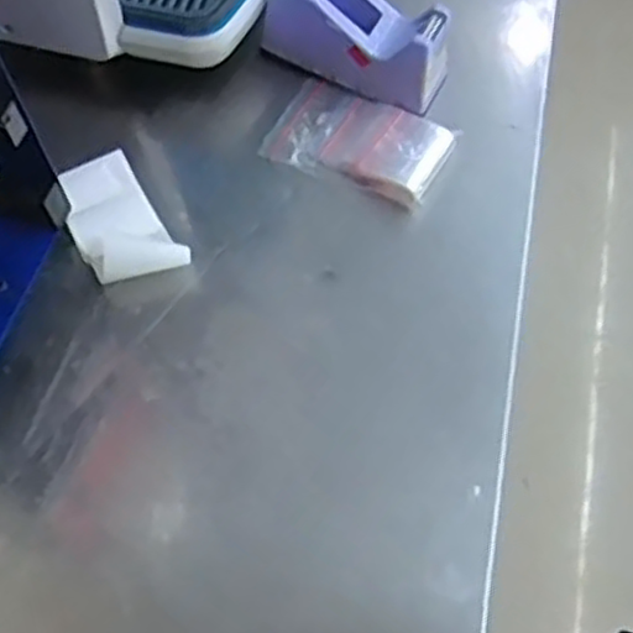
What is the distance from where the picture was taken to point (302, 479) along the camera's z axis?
0.60 metres

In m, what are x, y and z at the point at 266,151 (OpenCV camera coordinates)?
(-0.043, -0.141, 0.718)

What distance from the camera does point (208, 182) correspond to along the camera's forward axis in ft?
2.39

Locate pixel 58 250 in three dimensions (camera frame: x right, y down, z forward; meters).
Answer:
(-0.201, -0.052, 0.669)

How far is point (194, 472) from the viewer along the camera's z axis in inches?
23.66

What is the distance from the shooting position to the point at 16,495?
60.3 centimetres

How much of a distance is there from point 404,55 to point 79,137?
29.4 centimetres

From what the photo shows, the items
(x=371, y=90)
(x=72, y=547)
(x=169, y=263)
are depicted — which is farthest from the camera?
(x=371, y=90)

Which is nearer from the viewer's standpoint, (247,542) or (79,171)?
(247,542)

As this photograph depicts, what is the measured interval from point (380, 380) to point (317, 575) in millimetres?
149

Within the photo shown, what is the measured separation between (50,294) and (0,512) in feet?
0.53

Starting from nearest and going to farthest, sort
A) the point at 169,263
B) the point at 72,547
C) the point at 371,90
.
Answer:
the point at 72,547
the point at 169,263
the point at 371,90

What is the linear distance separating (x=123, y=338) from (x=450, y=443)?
0.26 m

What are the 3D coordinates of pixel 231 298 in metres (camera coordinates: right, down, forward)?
(-0.066, -0.014, 0.668)

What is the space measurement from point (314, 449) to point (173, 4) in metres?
0.37

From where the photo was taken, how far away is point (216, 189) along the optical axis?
0.72m

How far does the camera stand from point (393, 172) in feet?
2.24

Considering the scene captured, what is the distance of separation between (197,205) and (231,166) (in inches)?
1.85

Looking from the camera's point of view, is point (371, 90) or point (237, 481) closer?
point (237, 481)

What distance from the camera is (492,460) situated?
61.1 cm

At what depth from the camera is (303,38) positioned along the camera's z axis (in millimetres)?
718

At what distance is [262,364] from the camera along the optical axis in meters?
0.63
